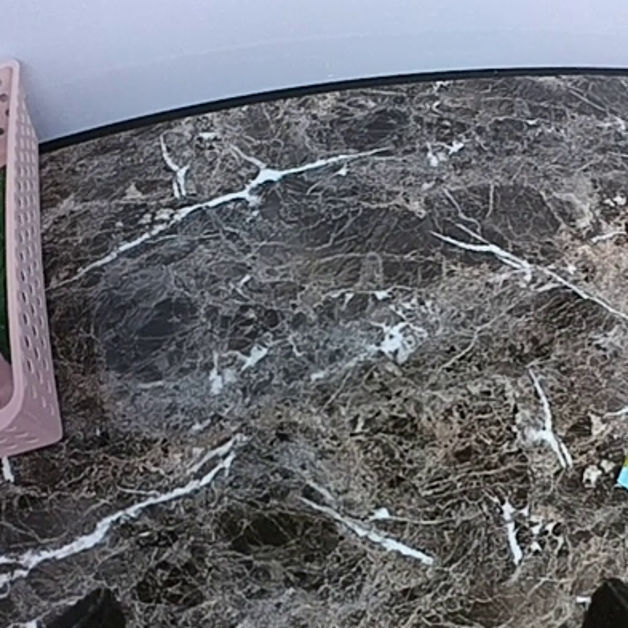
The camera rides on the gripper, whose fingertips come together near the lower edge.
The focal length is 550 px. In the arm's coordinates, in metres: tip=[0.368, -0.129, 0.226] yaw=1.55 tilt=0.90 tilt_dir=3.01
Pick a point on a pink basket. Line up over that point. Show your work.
Pink basket: pixel (10, 411)
Going straight down, the gripper lands at: (304, 604)
Error right in the picture: about -0.146 m
Error up in the picture: about 0.077 m
Picture right, in the arm's axes = (cos(yaw), sin(yaw)) = (cos(1.55), sin(1.55)) = (0.021, 1.000)
Picture up, in the arm's axes = (-sin(yaw), cos(yaw)) = (-1.000, 0.021)
Move = error right * picture right + error up * picture up = -0.146 * (0.021, 1.000) + 0.077 * (-1.000, 0.021) = (-0.080, -0.144) m
New position = tip + move = (0.368, -0.129) + (-0.080, -0.144) = (0.288, -0.273) m
Distance to move = sqrt((-0.080)^2 + (-0.144)^2) = 0.165 m
Lined up to begin with (within 0.02 m)? 0.165 >= 0.02, so no
